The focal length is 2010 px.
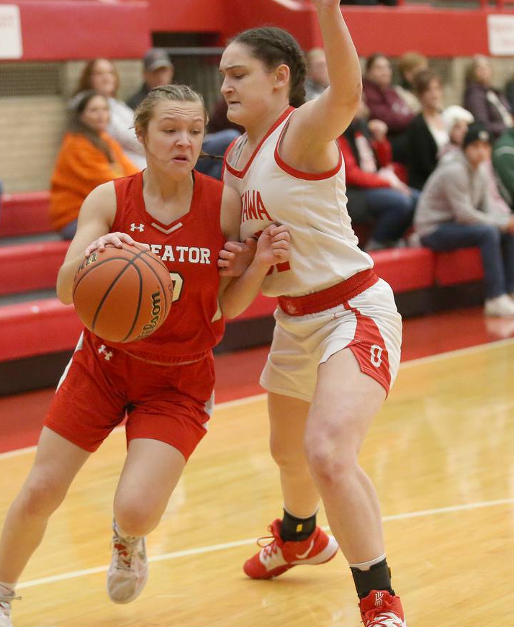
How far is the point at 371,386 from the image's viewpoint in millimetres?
5580

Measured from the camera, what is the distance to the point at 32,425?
10859 millimetres

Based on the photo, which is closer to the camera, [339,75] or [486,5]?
[339,75]

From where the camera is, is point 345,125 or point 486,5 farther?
point 486,5

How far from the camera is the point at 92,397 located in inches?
232

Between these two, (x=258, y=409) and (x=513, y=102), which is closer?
(x=258, y=409)

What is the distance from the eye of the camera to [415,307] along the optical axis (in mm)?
16905

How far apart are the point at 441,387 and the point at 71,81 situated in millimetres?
6171

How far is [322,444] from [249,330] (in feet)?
30.5

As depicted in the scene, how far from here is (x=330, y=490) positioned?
5.38 m

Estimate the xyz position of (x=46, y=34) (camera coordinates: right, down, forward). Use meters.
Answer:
(-1.72, -2.29, 16.48)

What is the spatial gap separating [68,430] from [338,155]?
1.12 m

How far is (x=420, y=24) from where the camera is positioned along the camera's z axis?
21648 millimetres

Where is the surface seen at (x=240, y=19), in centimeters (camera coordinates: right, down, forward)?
(-16, -297, 2036)

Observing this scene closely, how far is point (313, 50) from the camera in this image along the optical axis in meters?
16.9

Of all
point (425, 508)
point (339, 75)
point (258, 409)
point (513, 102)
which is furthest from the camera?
point (513, 102)

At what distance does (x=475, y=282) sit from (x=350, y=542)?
40.8 feet

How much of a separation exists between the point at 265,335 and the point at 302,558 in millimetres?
8009

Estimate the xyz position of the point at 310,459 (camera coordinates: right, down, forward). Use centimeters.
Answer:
(14, 39, 538)

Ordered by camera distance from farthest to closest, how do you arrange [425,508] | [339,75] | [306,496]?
[425,508] → [306,496] → [339,75]

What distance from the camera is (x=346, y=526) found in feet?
17.9

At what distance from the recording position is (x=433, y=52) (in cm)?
2198

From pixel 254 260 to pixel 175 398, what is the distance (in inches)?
20.5
